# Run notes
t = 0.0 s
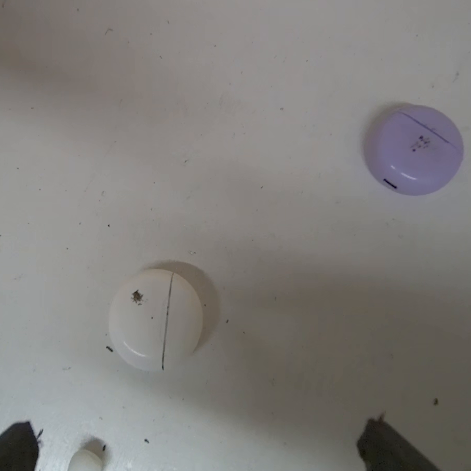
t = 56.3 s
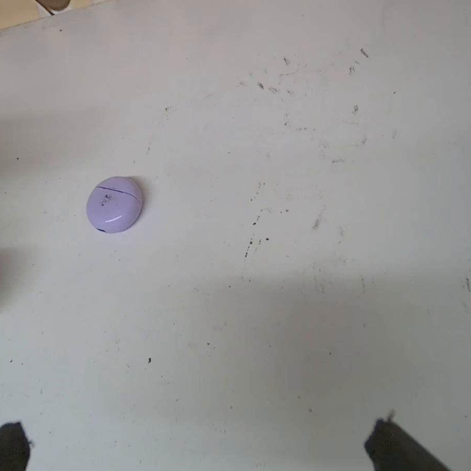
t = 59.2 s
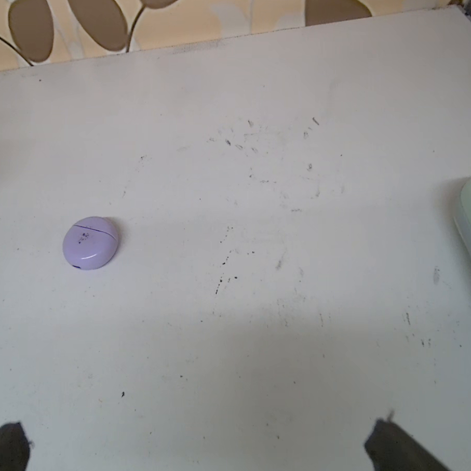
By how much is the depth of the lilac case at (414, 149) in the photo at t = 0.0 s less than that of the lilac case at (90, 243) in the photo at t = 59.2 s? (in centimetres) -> 11.2 centimeters.
